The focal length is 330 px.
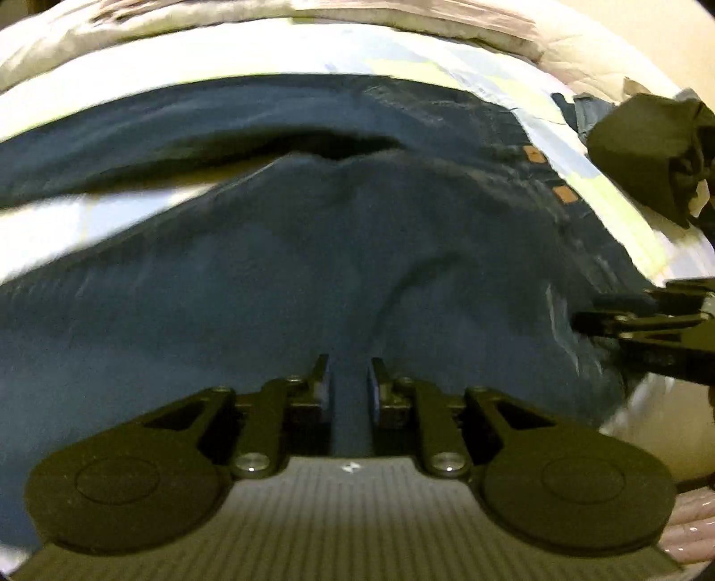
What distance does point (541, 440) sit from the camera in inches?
2.42

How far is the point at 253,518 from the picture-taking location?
0.046 meters

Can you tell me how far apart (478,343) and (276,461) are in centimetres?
13.9

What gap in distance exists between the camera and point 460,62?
54.8 centimetres

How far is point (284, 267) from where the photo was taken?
0.582ft

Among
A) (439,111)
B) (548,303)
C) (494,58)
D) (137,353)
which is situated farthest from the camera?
(494,58)

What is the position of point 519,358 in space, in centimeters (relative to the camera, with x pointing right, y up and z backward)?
(9.5, -3.7, -17.0)

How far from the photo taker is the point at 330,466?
6.2 cm

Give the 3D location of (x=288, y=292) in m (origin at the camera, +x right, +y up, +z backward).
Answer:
(-0.033, 0.001, -0.170)

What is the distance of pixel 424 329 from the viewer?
172 millimetres

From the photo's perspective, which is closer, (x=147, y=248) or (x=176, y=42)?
(x=147, y=248)

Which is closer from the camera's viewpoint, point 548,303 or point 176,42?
point 548,303

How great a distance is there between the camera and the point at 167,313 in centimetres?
15.4

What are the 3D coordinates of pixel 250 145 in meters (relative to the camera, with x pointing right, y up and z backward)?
(-0.079, 0.114, -0.231)

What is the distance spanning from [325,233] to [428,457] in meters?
0.151

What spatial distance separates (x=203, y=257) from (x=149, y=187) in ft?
0.344

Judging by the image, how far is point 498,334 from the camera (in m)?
0.176

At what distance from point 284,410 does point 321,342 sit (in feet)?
0.236

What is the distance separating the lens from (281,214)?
194 mm

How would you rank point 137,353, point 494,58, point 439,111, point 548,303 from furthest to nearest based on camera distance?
point 494,58 → point 439,111 → point 548,303 → point 137,353

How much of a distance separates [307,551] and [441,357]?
5.35 inches

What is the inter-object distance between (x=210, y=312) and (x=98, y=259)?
3.53 inches

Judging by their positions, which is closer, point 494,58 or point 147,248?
point 147,248
